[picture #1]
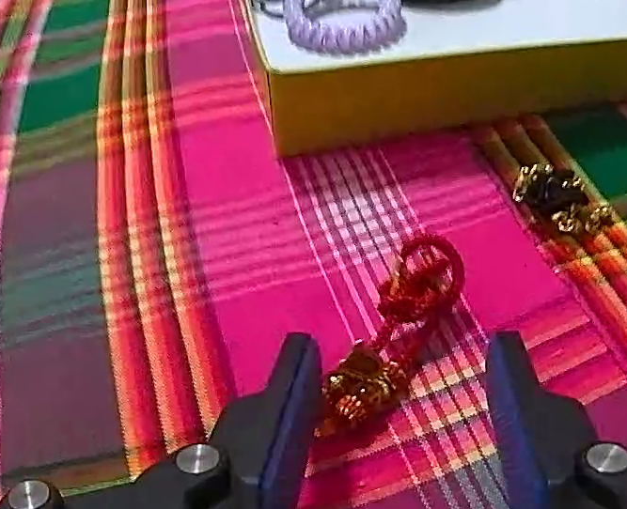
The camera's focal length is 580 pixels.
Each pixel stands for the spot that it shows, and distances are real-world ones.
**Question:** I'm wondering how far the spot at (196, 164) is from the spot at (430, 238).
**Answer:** About 8.7 cm.

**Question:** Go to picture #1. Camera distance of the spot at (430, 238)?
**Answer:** About 14.9 cm.

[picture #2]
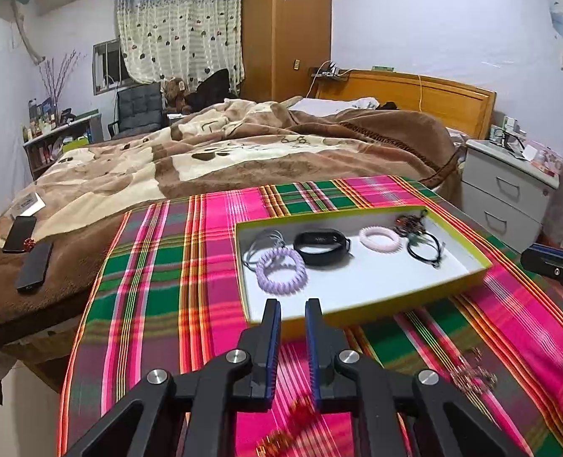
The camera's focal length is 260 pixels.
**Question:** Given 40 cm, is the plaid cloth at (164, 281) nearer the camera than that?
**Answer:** Yes.

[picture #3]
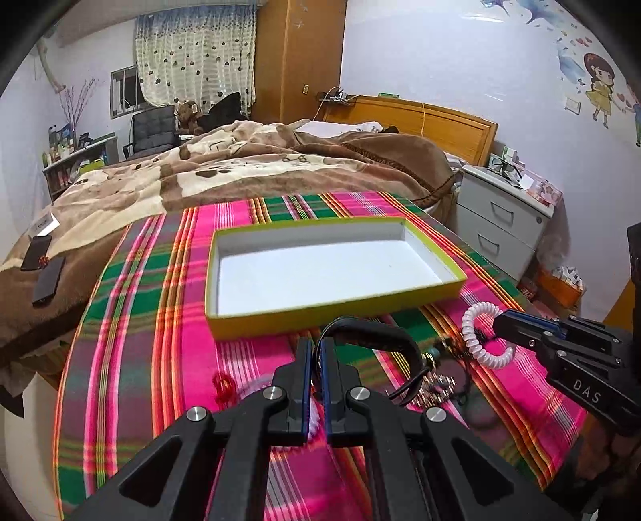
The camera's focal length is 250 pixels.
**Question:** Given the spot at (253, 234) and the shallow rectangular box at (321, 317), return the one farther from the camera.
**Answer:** The spot at (253, 234).

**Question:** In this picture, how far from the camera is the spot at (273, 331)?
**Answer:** About 21.3 cm.

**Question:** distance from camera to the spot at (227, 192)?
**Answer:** About 63.5 cm.

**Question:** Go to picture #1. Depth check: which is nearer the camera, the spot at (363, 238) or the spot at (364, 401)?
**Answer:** The spot at (364, 401).

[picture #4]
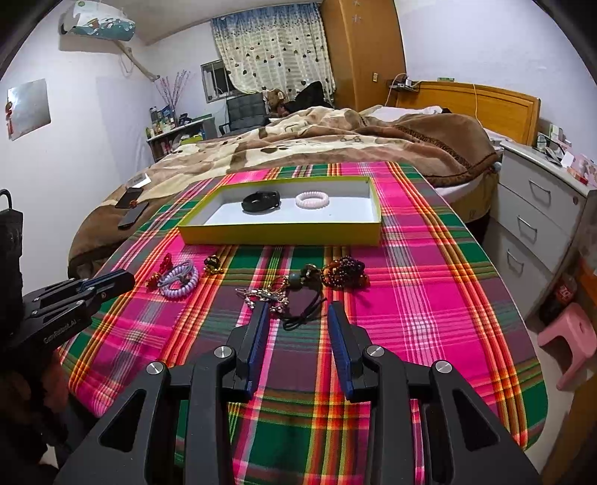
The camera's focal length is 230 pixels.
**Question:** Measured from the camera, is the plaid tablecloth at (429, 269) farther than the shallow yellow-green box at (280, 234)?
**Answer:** No.

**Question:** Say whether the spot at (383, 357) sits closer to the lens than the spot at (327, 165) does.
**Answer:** Yes.

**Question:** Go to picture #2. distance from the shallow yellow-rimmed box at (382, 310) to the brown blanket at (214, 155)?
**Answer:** About 75.9 cm.

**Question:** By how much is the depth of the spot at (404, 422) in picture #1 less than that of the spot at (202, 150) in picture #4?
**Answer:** 118.0 cm.

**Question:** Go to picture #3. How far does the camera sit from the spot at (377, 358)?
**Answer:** About 20.5 cm.

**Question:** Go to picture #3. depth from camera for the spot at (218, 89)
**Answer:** About 183.7 cm.

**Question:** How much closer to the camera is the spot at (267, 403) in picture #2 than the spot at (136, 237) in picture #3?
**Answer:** 26.5 cm.

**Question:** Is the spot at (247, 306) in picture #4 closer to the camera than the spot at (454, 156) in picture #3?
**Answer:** Yes.

